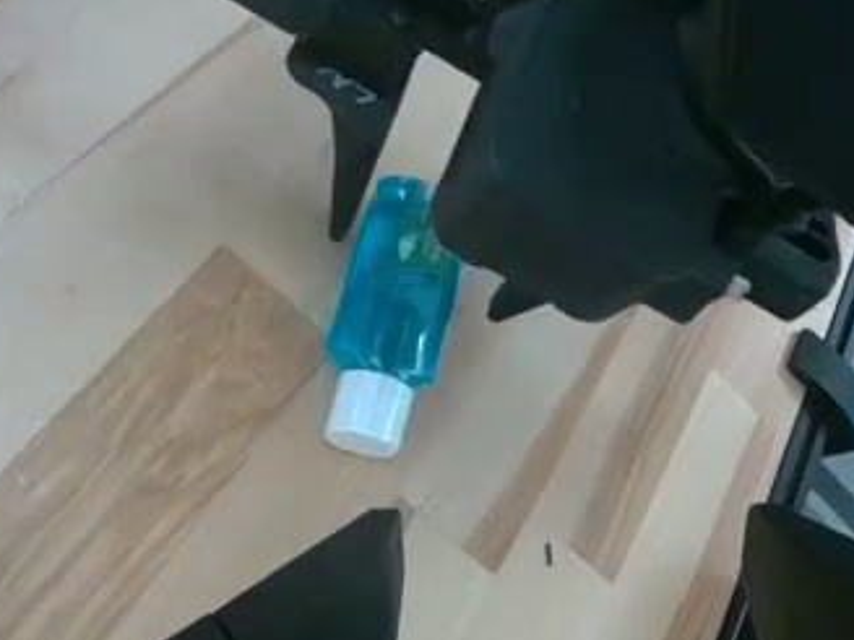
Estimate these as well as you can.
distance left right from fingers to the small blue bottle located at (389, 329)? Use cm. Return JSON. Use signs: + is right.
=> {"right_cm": -4.6}
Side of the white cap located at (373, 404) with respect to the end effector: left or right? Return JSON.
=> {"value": "left"}
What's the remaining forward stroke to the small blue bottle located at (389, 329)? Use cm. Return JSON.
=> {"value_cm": 14.4}
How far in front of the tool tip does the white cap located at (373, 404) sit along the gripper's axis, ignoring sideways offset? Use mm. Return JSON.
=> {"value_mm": 135}
